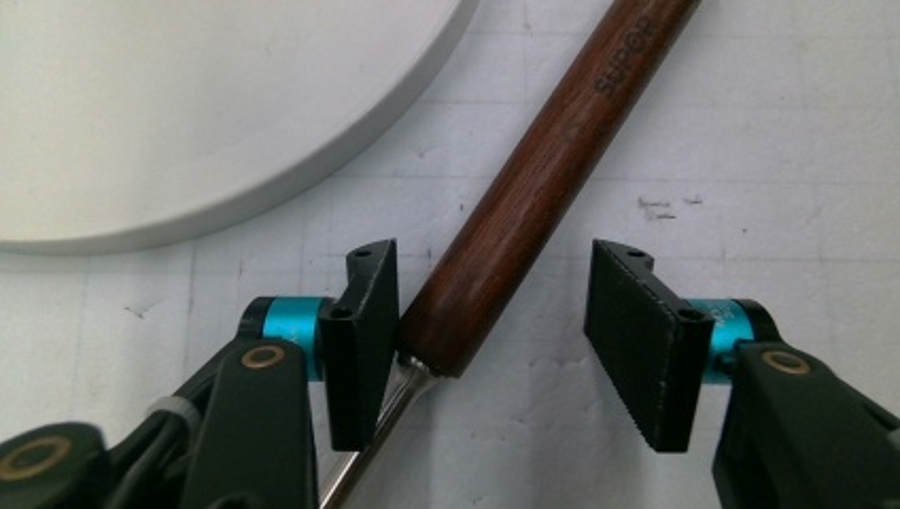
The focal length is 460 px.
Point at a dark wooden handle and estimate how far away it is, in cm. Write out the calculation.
Location: (542, 179)
Endpoints: (514, 153), (576, 193)
Span in the image = √((576 − 514)² + (193 − 153)²) = 74 px
Physical span ≈ 1.6 cm
Depth = focal length × physical span ÷ span in the image = 460 × 1.6 ÷ 74 = 9.9 cm
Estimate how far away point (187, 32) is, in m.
0.107
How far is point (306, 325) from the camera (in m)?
0.069
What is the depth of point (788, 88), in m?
0.119
